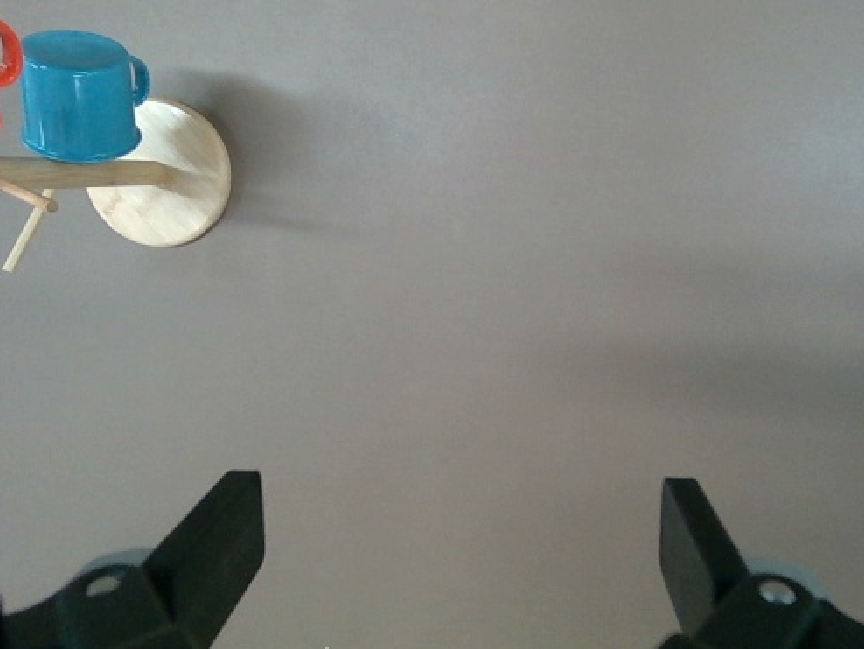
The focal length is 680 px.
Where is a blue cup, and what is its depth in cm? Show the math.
Location: (86, 86)
Endpoints: (85, 32), (85, 161)
Size in the image = 161 - 32 = 129 px
True size ≈ 9.0 cm
Depth = focal length · true size / size in the image = 680 · 9.0 / 129 = 47.4 cm
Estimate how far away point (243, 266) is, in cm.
61.9
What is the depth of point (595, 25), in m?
0.58
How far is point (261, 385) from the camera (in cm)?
63.1
